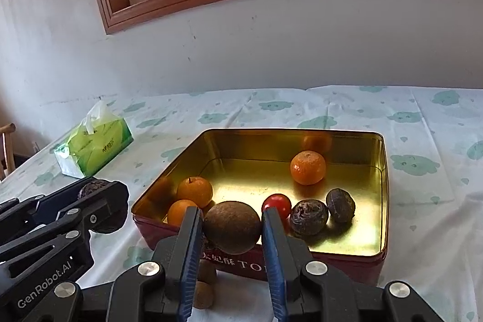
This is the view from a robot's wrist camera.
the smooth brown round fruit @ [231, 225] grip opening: 24 mm.
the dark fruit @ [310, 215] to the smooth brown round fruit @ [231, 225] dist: 155 mm.
